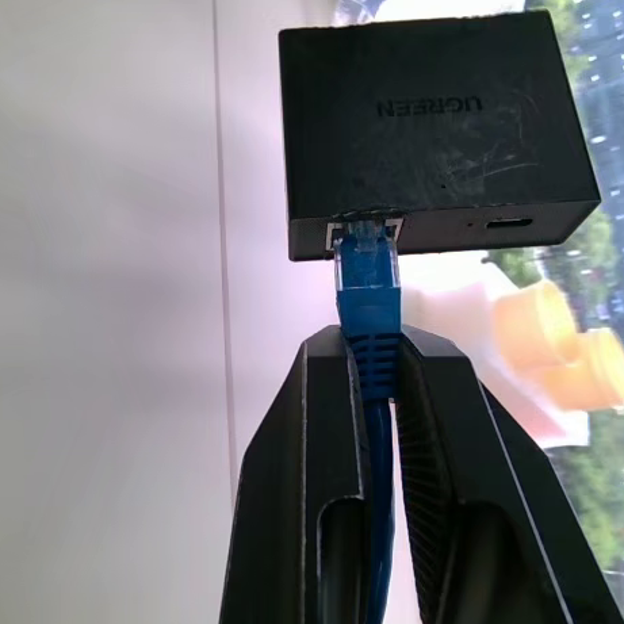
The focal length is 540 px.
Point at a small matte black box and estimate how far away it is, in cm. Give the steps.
Pixel: (439, 127)
Edges: (286, 144), (579, 125)
Apparent size = √((579 − 286)² + (144 − 125)²) = 294 px
Actual size ≈ 5.3 cm
Distance = focal length × actual size ÷ apparent size = 540 × 5.3 ÷ 294 = 9.7 cm
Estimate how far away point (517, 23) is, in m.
0.10
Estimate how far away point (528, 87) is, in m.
0.10
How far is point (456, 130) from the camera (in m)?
0.10
